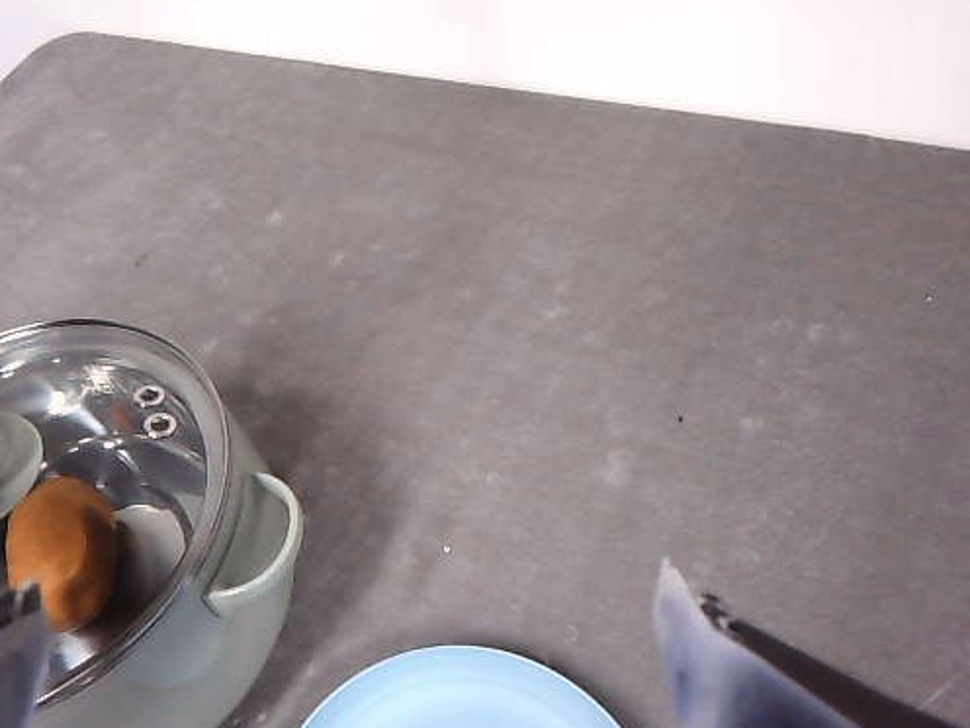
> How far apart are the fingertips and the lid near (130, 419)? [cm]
42.2 cm
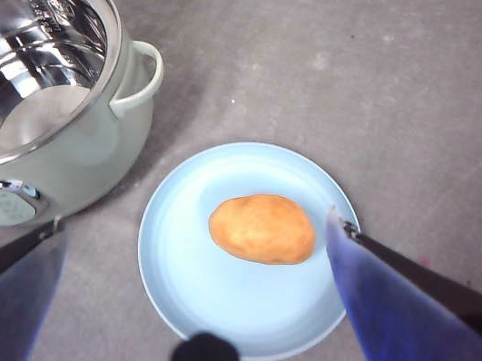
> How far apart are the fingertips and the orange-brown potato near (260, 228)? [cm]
21.2 cm
